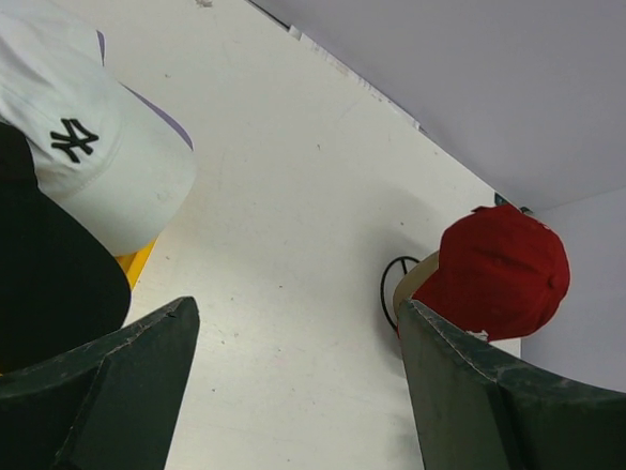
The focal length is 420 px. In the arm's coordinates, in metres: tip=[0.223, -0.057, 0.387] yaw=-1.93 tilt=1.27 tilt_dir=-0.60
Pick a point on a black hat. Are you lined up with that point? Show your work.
Black hat: pixel (52, 288)
Where the gripper would land, going straight down: (92, 361)
Gap right in the picture ~ -0.055 m
Gap up in the picture ~ 0.050 m
Picture right, in the arm's axes = (cos(yaw), sin(yaw)) = (cos(-1.93), sin(-1.93)) = (-0.352, -0.936)
Picture up, in the arm's axes = (-sin(yaw), cos(yaw)) = (0.936, -0.352)
Move = gap right * picture right + gap up * picture up = -0.055 * (-0.352, -0.936) + 0.050 * (0.936, -0.352) = (0.066, 0.034) m
New position = tip + move = (0.223, -0.057) + (0.066, 0.034) = (0.289, -0.023) m
Distance to move = sqrt(0.066**2 + 0.034**2) = 0.074 m
Lined up (within 0.02 m)? 0.074 >= 0.02, so no
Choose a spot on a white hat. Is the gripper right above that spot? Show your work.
White hat: pixel (113, 160)
Where the gripper would land, going straight down: (92, 361)
Gap right in the picture ~ -0.027 m, after correcting for the viewing angle (in raw pixels, the point is right of the landing spot)
Gap up in the picture ~ 0.172 m
Picture right, in the arm's axes = (cos(yaw), sin(yaw)) = (cos(-1.93), sin(-1.93)) = (-0.352, -0.936)
Picture up, in the arm's axes = (-sin(yaw), cos(yaw)) = (0.936, -0.352)
Move = gap right * picture right + gap up * picture up = -0.027 * (-0.352, -0.936) + 0.172 * (0.936, -0.352) = (0.170, -0.035) m
New position = tip + move = (0.223, -0.057) + (0.170, -0.035) = (0.393, -0.092) m
Distance to move = sqrt(0.170**2 + (-0.035)**2) = 0.174 m
Lined up (within 0.02 m)? 0.174 >= 0.02, so no
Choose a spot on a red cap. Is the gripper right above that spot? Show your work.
Red cap: pixel (499, 284)
Where the gripper would land, going straight down: (92, 361)
Gap right in the picture ~ 0.411 m
Gap up in the picture ~ 0.099 m
Picture right, in the arm's axes = (cos(yaw), sin(yaw)) = (cos(-1.93), sin(-1.93)) = (-0.352, -0.936)
Picture up, in the arm's axes = (-sin(yaw), cos(yaw)) = (0.936, -0.352)
Move = gap right * picture right + gap up * picture up = 0.411 * (-0.352, -0.936) + 0.099 * (0.936, -0.352) = (-0.052, -0.420) m
New position = tip + move = (0.223, -0.057) + (-0.052, -0.420) = (0.171, -0.477) m
Distance to move = sqrt((-0.052)**2 + (-0.420)**2) = 0.423 m
Lined up (within 0.02 m)? 0.423 >= 0.02, so no
